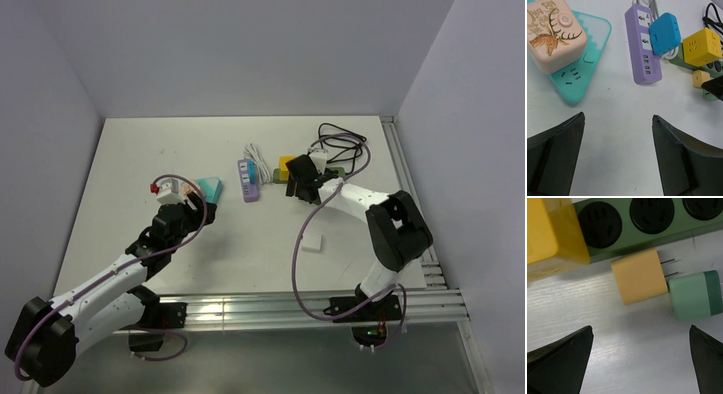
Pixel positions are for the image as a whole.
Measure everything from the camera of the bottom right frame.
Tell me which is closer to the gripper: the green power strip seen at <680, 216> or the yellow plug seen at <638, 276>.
yellow plug
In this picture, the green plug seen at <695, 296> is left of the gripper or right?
right
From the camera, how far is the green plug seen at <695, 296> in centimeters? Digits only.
16.3
